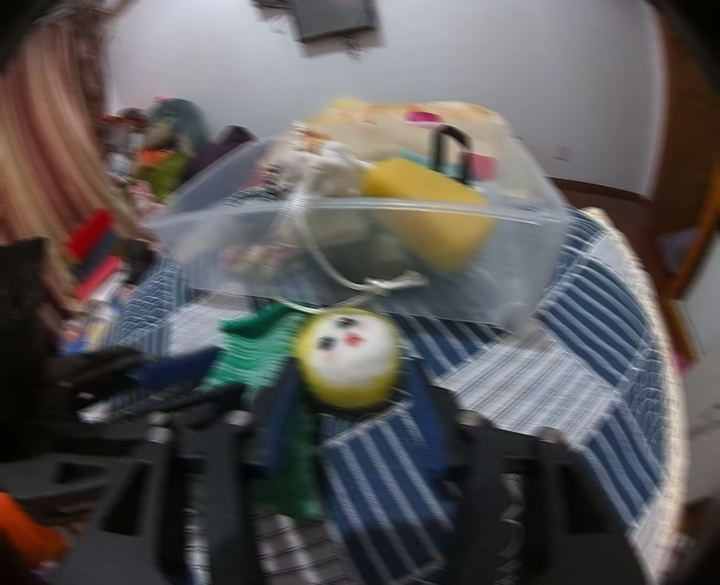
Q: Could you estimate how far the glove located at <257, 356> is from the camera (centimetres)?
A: 13.3
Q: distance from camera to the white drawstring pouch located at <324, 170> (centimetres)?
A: 11.5
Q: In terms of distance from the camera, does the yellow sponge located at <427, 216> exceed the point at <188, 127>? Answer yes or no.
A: no
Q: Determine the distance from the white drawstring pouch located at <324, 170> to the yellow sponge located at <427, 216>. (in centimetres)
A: 5.1
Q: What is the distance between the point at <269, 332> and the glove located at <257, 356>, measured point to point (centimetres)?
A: 1.4
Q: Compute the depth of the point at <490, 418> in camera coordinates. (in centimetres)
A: 10.5
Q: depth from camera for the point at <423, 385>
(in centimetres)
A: 9.6
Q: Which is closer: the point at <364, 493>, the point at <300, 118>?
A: point at <364, 493>
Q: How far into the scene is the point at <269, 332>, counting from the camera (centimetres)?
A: 14.0
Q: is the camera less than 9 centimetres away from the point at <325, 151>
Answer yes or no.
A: no
